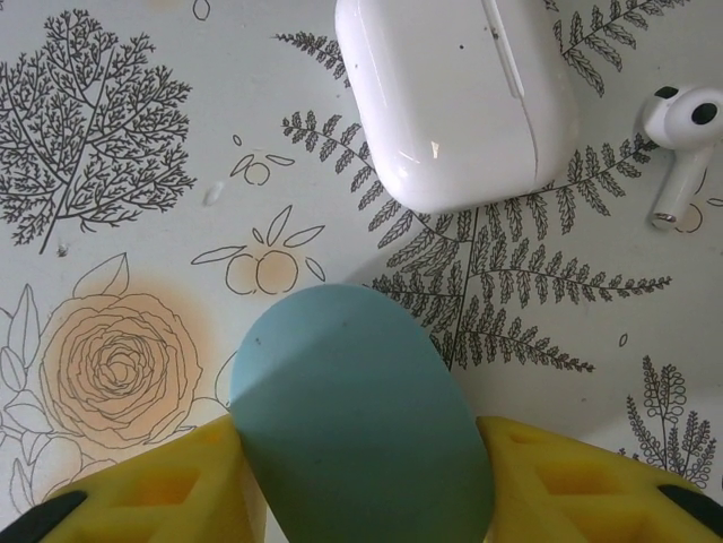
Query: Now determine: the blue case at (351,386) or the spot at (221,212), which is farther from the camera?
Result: The spot at (221,212).
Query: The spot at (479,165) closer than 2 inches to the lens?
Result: No.
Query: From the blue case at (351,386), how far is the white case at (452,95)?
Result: About 2.4 inches.
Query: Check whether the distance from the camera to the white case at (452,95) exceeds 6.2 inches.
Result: No.
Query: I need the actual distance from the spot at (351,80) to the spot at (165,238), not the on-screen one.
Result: Looks like 2.3 inches.
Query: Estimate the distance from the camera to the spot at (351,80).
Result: That's 3.8 inches.
